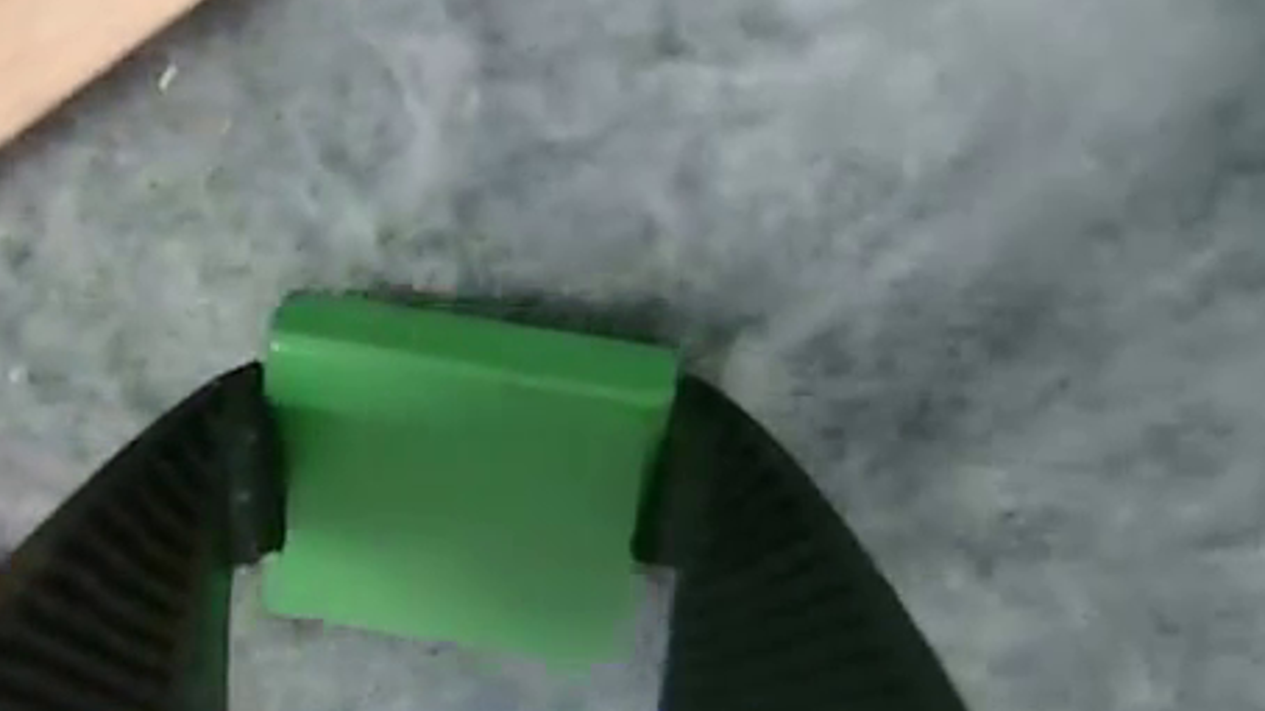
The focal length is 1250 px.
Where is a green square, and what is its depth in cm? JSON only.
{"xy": [466, 455], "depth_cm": 11.4}
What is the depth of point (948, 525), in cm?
12.7
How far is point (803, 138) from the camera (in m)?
0.11
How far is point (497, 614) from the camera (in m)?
0.12
